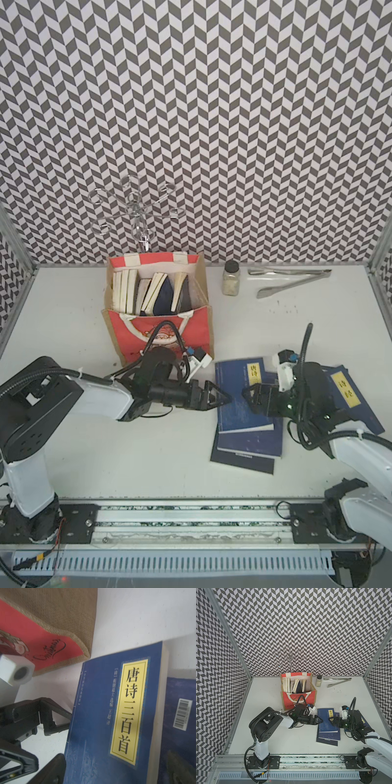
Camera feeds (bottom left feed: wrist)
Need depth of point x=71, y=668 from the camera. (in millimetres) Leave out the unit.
259
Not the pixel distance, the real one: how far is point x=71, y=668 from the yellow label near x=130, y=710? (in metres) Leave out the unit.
0.180
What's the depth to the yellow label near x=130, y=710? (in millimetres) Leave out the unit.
112
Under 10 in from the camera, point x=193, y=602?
yes
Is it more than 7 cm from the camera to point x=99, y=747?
yes
